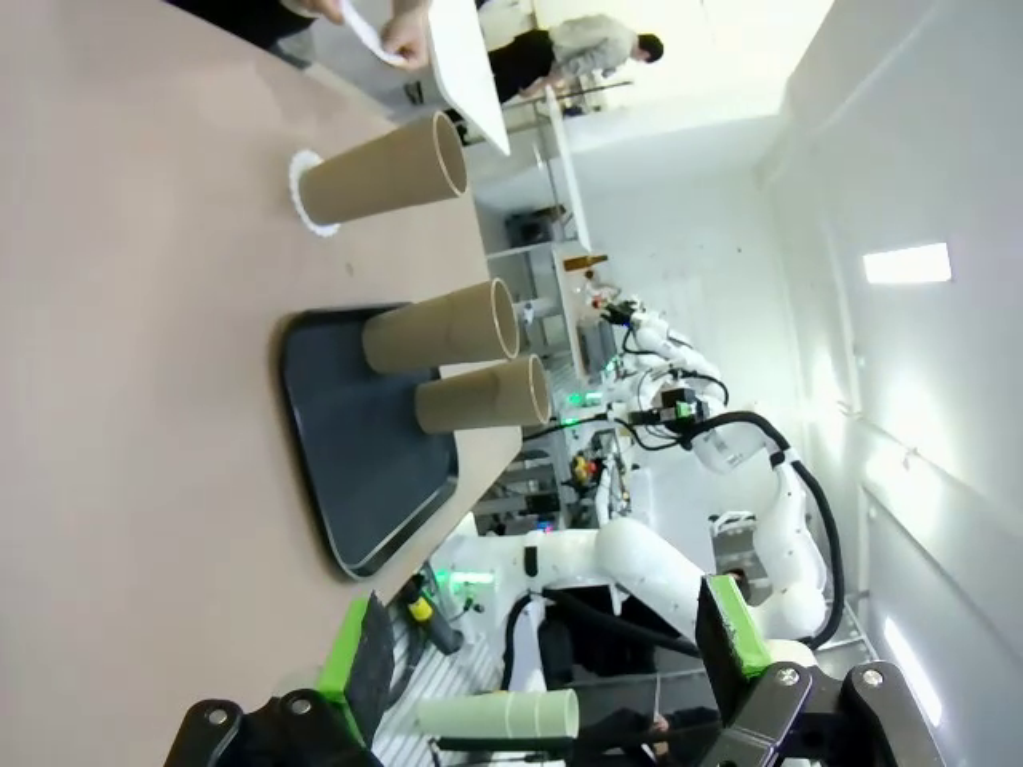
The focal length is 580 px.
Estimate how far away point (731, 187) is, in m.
4.930
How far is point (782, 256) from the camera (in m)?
4.891
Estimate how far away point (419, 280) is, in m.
0.822
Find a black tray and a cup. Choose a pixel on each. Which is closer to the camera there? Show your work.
Black tray: pixel (378, 475), depth ≈ 61.4 cm
Cup: pixel (413, 166), depth ≈ 50.2 cm
Compare the depths: 50.2 < 61.4
Answer: cup
